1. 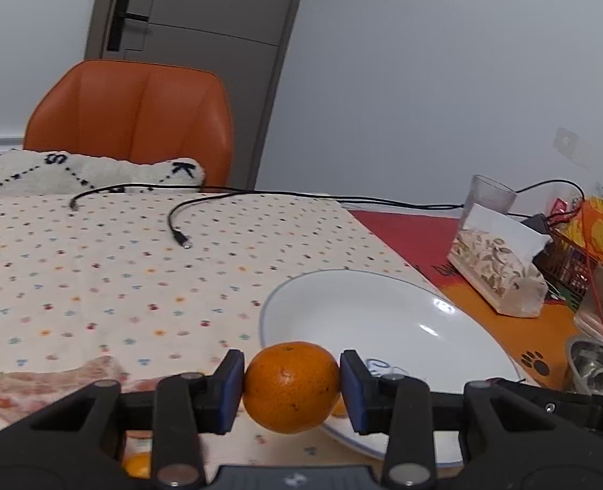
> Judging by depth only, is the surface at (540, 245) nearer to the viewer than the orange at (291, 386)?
no
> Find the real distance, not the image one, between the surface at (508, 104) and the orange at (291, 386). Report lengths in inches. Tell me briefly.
About 37.5 inches, straight-line.
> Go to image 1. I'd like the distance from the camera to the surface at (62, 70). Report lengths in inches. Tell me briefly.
About 49.4 inches from the camera.
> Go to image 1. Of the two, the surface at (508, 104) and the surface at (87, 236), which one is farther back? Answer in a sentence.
It would be the surface at (508, 104).
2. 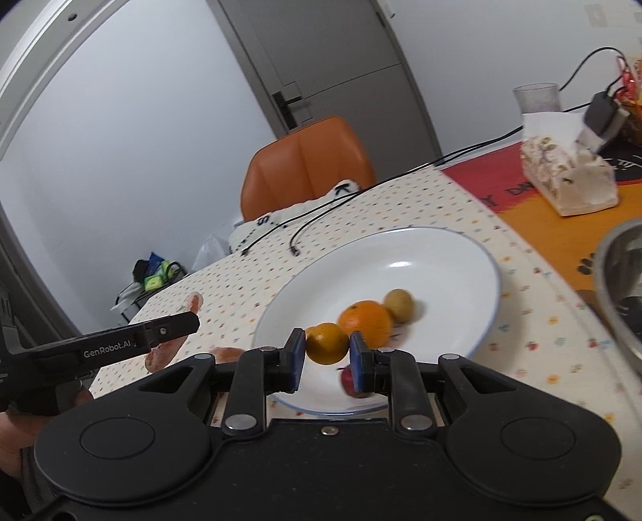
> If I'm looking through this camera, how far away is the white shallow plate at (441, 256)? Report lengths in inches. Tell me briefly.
Around 10.1 inches.
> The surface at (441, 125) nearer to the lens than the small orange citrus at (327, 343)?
no
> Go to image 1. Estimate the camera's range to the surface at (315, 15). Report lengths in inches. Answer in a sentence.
Its depth is about 58.5 inches.
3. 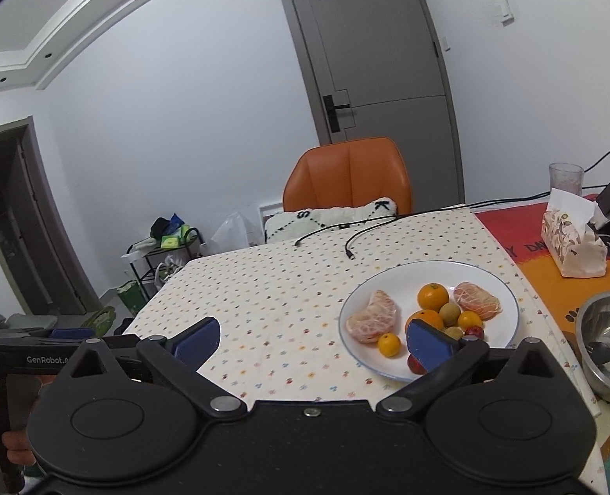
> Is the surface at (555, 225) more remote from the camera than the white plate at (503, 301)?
yes
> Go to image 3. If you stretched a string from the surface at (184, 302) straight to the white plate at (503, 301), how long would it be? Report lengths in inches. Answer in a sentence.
The distance is about 21.2 inches.
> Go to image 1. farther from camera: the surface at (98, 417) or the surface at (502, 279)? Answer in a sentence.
The more distant is the surface at (502, 279).
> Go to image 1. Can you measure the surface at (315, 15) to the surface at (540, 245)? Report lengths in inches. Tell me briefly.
Around 57.1 inches, point to point.
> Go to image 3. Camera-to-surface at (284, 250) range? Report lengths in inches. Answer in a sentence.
It's about 25.3 inches away.
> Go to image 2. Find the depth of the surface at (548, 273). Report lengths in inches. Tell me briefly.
Approximately 7.9 inches.
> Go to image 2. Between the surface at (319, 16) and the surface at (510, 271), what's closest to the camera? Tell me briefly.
Closer: the surface at (510, 271)
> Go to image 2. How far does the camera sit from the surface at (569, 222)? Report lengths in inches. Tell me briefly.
Roughly 9.5 inches from the viewpoint.
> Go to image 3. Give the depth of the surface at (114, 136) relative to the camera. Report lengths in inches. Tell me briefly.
About 71.1 inches.
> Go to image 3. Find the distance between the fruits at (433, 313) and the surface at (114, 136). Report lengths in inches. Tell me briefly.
roughly 94.8 inches
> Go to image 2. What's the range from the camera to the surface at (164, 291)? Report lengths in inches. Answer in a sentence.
The camera is 24.8 inches from the surface at (164, 291).
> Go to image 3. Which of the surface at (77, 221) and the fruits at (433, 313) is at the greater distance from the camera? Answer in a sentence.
That's the surface at (77, 221).
